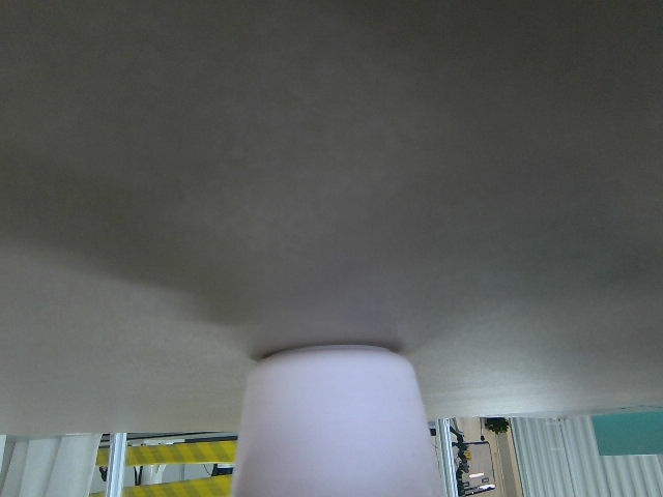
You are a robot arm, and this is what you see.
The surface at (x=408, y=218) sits 67 mm from the camera.
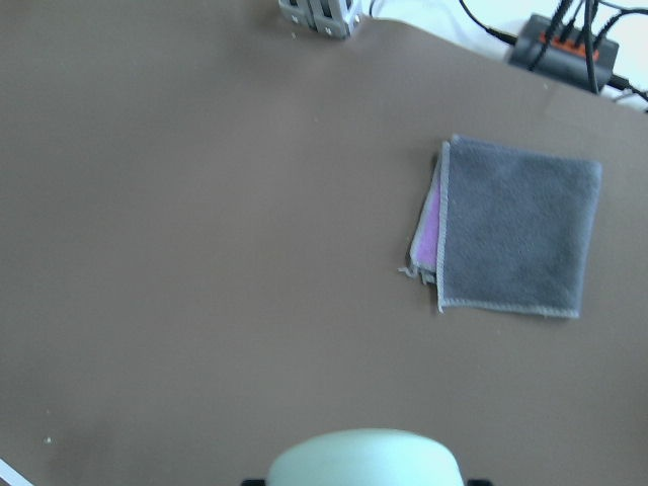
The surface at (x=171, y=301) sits 420 mm from the camera.
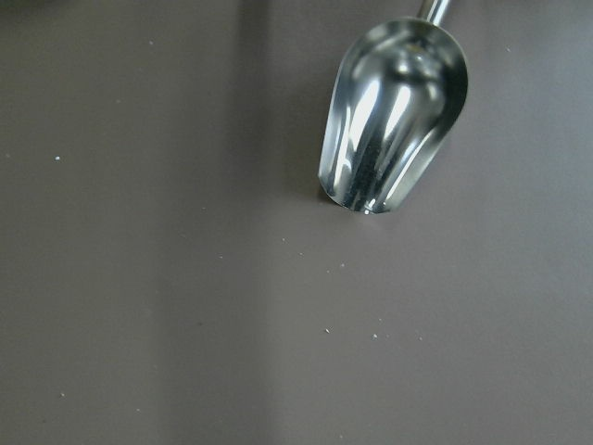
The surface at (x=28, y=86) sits 366 mm from the camera.
